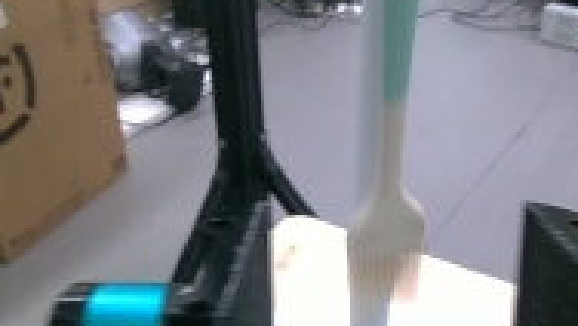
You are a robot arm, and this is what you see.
Query: Depth of pixel x=158, y=38 from the viewer, in centimetres? A rough figure will do. Don't use digits.
Result: Two hundred fifty-four centimetres
Query: What's the distance to pixel x=7, y=84 from the camera position, in centimetres? A rough figure will do. Don't use digits.
Result: One hundred sixty-three centimetres
Query: Distance from camera to pixel x=558, y=139: does it exceed 100 centimetres? Return a boolean.
Result: True
Query: What depth does the camera see pixel x=290, y=47 at, in centimetres? A rough figure will do. Don't use digits.
Result: Three hundred seven centimetres
Query: distance camera pixel x=198, y=66
Measure in centimetres. A rough figure will do. Don't use digits.
Result: Two hundred forty-four centimetres
Query: 190 centimetres — is pixel x=284, y=47 closer than that to the camera? Return a boolean.
Result: False
